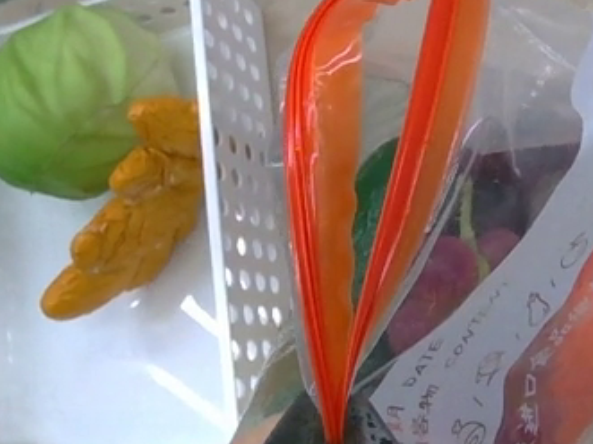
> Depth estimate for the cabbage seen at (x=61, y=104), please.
About 34.6cm.
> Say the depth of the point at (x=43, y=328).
About 44.5cm.
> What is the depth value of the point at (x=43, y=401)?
About 43.9cm.
